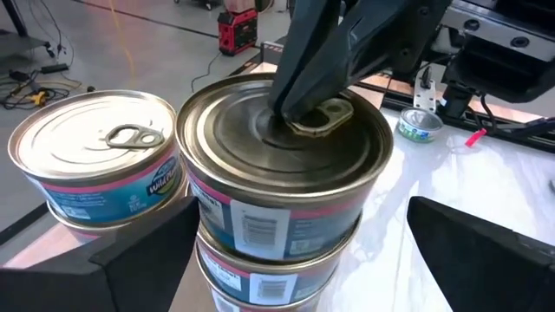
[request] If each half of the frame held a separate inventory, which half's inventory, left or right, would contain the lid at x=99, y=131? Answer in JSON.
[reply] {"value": "left"}
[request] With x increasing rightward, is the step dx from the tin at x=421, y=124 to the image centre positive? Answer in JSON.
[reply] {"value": "no"}
